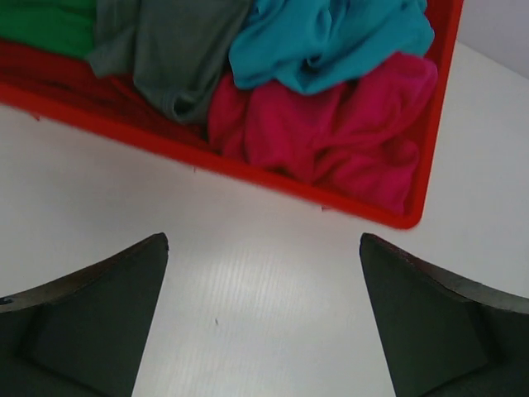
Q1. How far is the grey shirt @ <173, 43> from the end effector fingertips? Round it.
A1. The gap is 19 cm.

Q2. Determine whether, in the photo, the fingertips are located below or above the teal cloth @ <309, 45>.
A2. In the photo, the fingertips are below the teal cloth @ <309, 45>.

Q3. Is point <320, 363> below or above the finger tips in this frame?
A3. Point <320, 363> appears below the finger tips in the frame.

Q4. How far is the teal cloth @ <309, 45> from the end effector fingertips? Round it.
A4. The gap is 17 cm.

